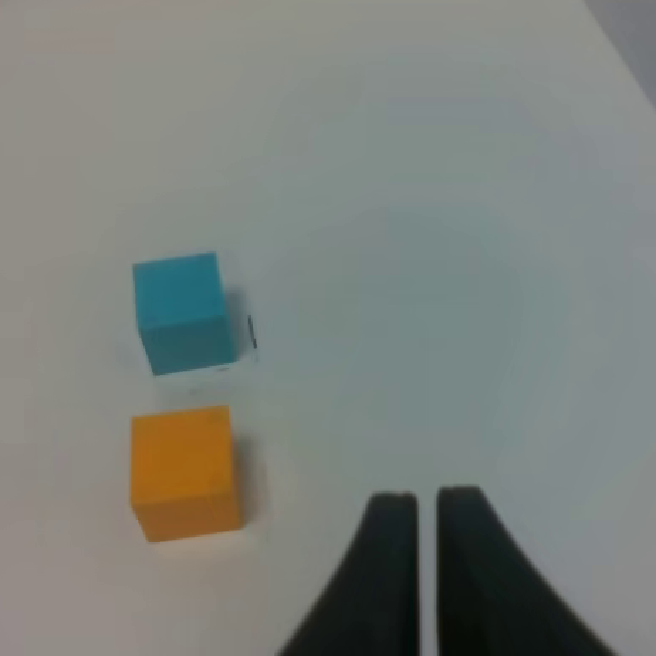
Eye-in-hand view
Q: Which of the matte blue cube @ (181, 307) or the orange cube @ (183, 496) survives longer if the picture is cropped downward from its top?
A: the orange cube
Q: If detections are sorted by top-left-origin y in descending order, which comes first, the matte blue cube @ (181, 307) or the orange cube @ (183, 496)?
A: the orange cube
